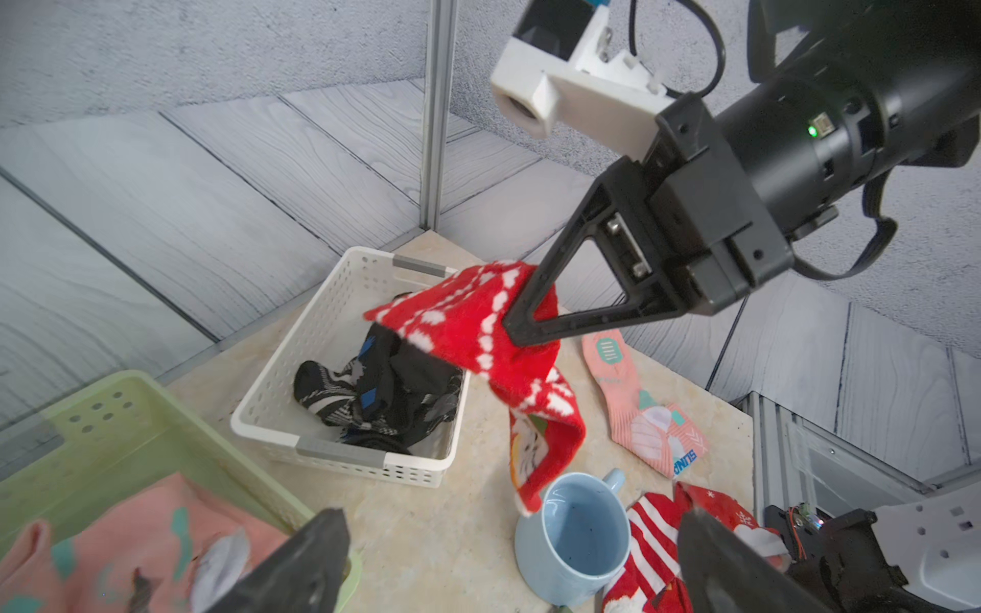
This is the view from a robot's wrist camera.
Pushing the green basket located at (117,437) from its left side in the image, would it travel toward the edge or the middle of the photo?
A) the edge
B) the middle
B
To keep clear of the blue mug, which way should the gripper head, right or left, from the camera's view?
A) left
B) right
A
